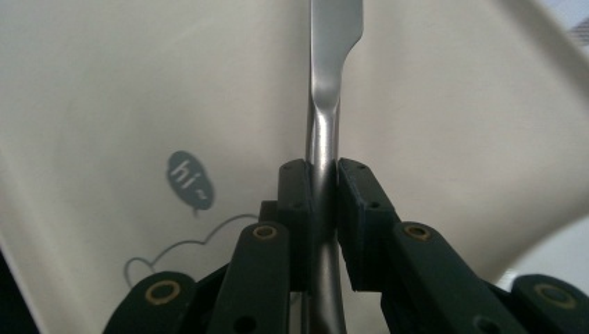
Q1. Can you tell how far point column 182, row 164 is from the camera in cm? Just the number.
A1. 14.7

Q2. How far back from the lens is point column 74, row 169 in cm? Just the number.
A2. 15.0

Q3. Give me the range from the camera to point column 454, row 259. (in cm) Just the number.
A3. 6.0

